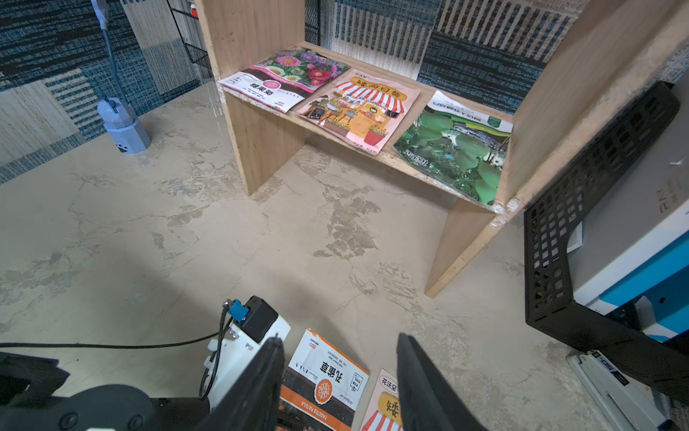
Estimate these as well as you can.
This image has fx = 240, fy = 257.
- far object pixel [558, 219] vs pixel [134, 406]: pixel [558, 219]
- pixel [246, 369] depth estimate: 0.075m
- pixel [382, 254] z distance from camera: 0.449m
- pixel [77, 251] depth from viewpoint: 0.384m
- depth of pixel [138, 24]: 0.590m
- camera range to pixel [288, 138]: 0.535m
